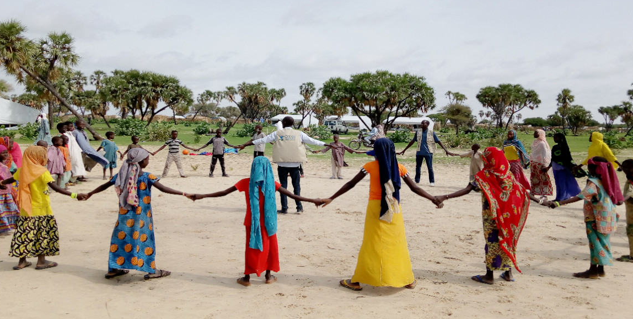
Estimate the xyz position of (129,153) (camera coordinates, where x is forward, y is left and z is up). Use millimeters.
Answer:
(4858, 1968, 62)

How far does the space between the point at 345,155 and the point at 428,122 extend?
1130 centimetres

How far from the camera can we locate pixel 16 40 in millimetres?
30473

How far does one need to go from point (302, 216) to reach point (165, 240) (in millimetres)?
2623

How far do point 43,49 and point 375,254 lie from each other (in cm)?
3690

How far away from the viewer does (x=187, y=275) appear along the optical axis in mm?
5335

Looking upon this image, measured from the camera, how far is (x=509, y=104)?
66.3 m

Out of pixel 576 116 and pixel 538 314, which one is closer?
pixel 538 314

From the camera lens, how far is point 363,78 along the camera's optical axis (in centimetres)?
4286

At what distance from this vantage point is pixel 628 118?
54463mm

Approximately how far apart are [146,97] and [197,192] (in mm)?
37296

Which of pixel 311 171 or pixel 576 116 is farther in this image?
pixel 576 116

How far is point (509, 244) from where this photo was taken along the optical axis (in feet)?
15.9

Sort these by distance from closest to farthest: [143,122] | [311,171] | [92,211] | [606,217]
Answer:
[606,217], [92,211], [311,171], [143,122]

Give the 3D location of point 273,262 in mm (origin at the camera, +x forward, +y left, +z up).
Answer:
(4971, 466, -1117)

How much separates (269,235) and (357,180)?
1101mm

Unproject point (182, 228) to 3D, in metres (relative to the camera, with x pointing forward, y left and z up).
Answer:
(7.76, 2.25, -1.16)

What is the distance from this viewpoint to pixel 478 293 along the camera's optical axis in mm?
4754

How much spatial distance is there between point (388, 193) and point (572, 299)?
6.99 feet

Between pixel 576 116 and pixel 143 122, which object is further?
pixel 576 116

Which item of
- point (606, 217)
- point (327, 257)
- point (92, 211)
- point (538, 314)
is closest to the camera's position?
point (538, 314)

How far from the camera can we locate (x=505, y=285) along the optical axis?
4999 millimetres

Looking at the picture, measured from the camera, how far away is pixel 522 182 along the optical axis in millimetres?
5457
